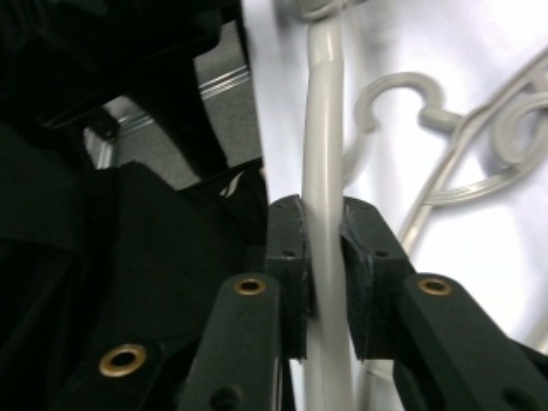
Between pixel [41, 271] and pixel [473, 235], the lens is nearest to pixel [473, 235].
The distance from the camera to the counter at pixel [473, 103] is ten inches.
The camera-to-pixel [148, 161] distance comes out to fifty-eight inches.
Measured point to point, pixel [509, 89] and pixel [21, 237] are fourteen inches apart.
